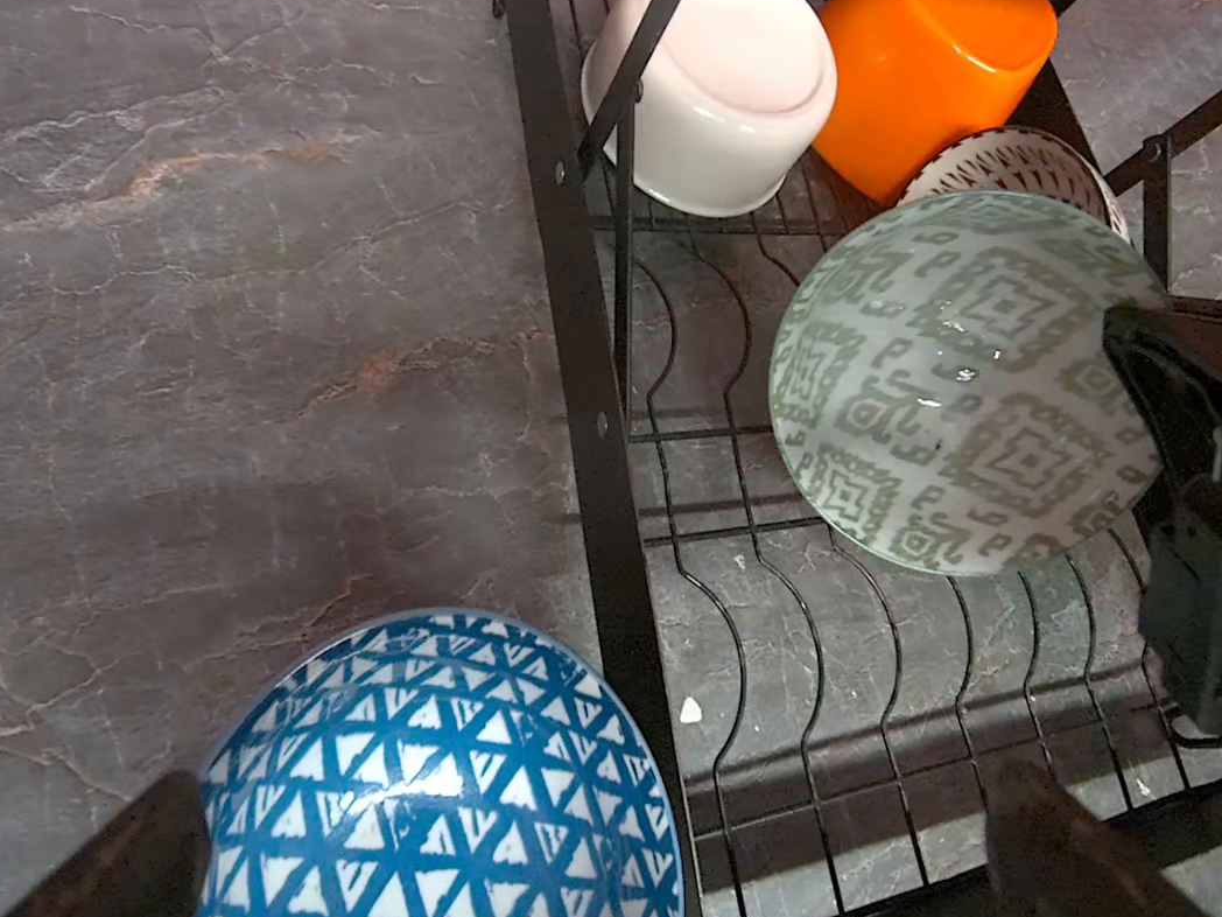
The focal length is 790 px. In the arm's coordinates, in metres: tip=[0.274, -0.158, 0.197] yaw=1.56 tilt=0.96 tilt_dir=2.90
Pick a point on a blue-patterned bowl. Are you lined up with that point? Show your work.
Blue-patterned bowl: at (433, 853)
Going straight down, the gripper lands at: (424, 797)
Error right in the image ~ 0.004 m
Error up in the image ~ -0.013 m
Image right, in the arm's axes = (cos(yaw), sin(yaw)) = (cos(1.56), sin(1.56)) = (0.011, 1.000)
Image up, in the arm's axes = (-sin(yaw), cos(yaw)) = (-1.000, 0.011)
Move = error right * image right + error up * image up = 0.004 * (0.011, 1.000) + (-0.013) * (-1.000, 0.011) = (0.013, 0.004) m
Target = tip + move = (0.274, -0.158) + (0.013, 0.004) = (0.287, -0.154) m
Distance to move = sqrt(0.013**2 + 0.004**2) = 0.014 m
Lined up (within 0.02 m)? 0.014 < 0.02, so yes
